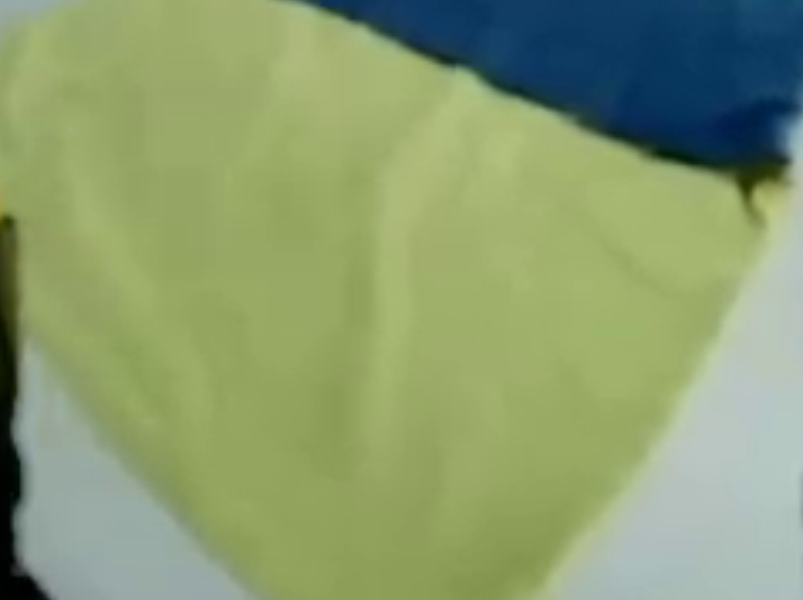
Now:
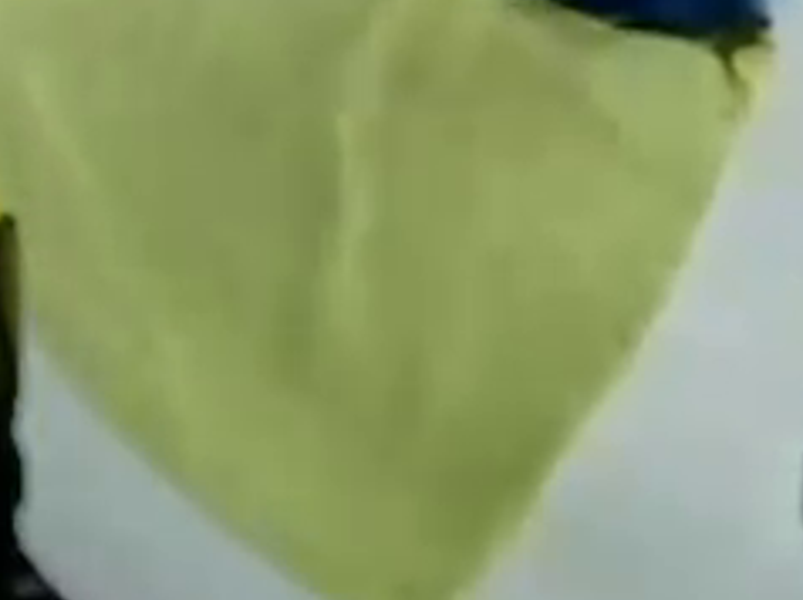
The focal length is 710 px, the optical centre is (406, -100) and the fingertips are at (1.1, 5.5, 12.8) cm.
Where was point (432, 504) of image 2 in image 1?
[444, 584]
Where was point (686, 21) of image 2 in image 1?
[711, 154]
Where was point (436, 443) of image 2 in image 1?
[452, 530]
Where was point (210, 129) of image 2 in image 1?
[252, 223]
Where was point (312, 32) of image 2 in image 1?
[354, 134]
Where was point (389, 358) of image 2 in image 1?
[412, 451]
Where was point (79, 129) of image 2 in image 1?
[117, 208]
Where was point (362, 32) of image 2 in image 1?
[403, 138]
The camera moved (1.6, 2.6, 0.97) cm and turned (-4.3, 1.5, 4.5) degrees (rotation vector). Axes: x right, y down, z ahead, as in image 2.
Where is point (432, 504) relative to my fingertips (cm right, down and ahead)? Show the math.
Same point in image 1: (444, 584)
Lens distortion: too large to triangulate
Depth ≈ 14.1 cm
Right of the camera ≈ 0.7 cm
Down from the camera ≈ 16.5 cm
From the fingertips = (right, down, depth) - fingertips = (0.7, 16.5, 14.1) - (1.1, 5.5, 12.8) = (-0.4, 11.0, 1.3) cm
If I closed now, would that point be between the fingertips? no
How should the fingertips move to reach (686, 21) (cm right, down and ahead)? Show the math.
Same point in image 1: (711, 154)
Lens distortion: too large to triangulate
Depth ≈ 26.8 cm
Right of the camera ≈ 11.3 cm
Down from the camera ≈ 4.9 cm
From the fingertips = (right, down, depth) - fingertips = (11.3, 4.9, 26.8) - (1.1, 5.5, 12.8) = (10.2, -0.6, 14.0) cm
If I closed now, would that point be between the fingertips? no
